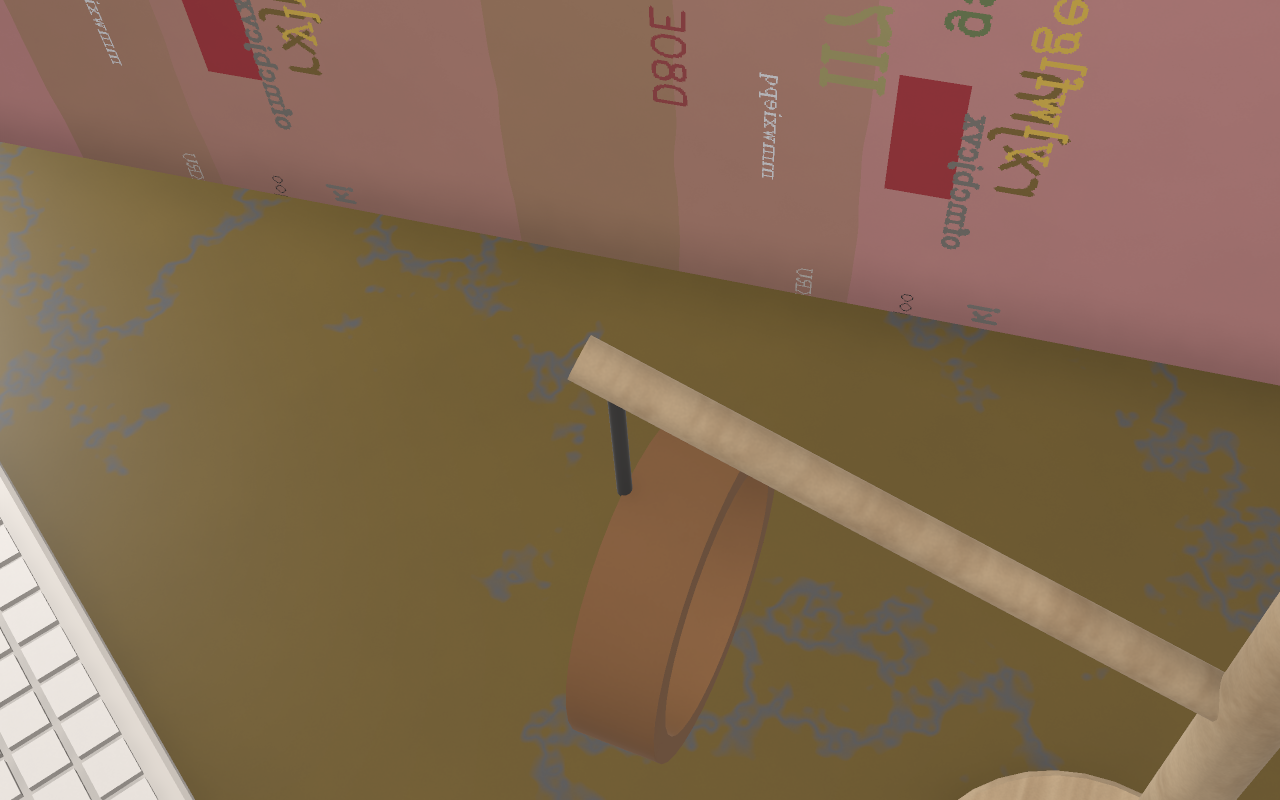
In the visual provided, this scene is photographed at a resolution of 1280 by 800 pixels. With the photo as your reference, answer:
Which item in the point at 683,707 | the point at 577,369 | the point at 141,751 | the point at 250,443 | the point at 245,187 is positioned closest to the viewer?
the point at 577,369

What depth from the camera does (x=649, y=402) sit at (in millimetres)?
303

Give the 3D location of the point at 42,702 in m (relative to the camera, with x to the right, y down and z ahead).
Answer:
(-0.222, 0.112, 0.524)

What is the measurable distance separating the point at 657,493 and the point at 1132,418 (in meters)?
0.322

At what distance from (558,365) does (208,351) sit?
0.160 meters

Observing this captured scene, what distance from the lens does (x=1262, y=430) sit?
23.12 inches

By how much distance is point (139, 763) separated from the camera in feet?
1.666

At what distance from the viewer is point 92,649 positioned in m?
0.536

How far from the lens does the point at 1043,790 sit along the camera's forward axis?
48.8cm

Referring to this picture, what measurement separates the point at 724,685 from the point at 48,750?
9.73 inches

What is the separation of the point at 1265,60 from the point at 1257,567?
0.646ft

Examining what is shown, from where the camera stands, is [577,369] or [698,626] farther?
[698,626]

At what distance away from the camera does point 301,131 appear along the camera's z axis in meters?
0.650

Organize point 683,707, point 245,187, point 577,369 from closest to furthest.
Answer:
1. point 577,369
2. point 683,707
3. point 245,187

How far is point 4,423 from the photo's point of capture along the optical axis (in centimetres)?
61.8

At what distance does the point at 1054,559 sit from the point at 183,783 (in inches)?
13.38

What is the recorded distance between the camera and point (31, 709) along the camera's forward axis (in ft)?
1.702

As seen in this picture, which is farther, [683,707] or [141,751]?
[141,751]

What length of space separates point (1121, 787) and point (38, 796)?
14.97 inches

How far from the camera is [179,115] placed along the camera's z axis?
0.666m

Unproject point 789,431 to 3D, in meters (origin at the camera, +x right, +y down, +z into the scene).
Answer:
(0.063, 0.013, 0.597)

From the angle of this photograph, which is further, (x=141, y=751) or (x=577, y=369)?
(x=141, y=751)

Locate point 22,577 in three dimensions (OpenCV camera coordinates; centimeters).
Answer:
(-24.2, 7.0, 55.2)
